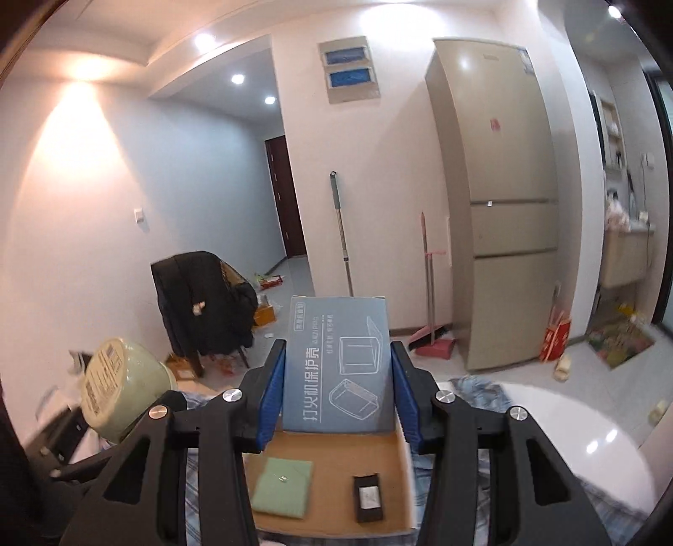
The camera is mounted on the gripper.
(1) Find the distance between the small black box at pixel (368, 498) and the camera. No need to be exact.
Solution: The depth is 22 centimetres.
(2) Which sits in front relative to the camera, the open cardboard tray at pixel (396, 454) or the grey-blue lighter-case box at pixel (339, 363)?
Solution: The nearer one is the grey-blue lighter-case box.
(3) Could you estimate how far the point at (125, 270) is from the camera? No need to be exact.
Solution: Its depth is about 143 centimetres.
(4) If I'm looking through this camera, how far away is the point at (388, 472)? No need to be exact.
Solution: That's 27 centimetres.
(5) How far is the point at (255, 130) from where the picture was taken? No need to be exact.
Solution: 362 centimetres from the camera.
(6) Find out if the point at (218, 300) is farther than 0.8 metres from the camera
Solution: yes
